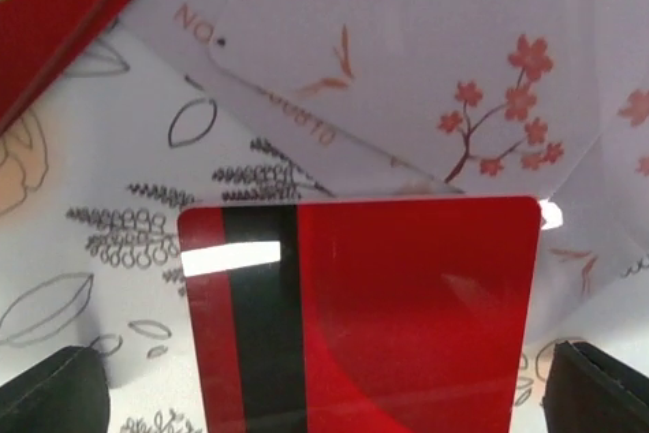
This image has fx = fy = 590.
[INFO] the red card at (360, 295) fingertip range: 1.5 centimetres.
